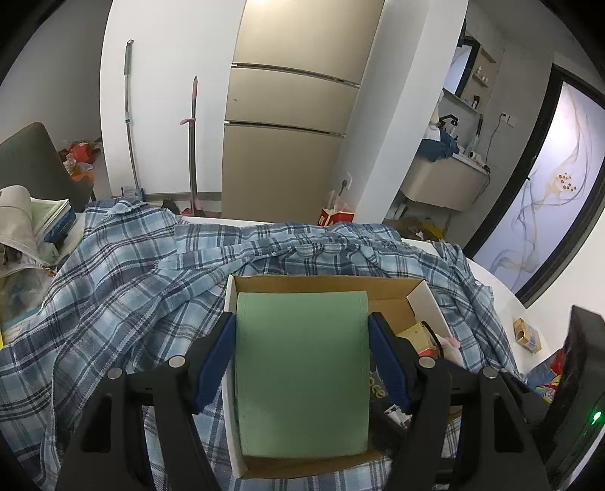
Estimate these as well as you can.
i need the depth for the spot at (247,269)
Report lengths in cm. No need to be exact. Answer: 27 cm from the camera.
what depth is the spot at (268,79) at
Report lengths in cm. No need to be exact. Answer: About 69 cm.
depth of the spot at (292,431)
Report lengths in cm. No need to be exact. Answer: It's 9 cm away.
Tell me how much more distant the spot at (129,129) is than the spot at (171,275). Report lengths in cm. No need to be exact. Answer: by 77 cm
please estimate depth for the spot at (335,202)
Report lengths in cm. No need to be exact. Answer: Close to 145 cm.
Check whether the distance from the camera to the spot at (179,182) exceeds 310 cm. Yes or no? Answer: no
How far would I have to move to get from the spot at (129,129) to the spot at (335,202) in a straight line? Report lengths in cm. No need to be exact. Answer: Looks like 145 cm.
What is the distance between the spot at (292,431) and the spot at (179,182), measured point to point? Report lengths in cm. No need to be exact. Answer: That's roughly 167 cm.
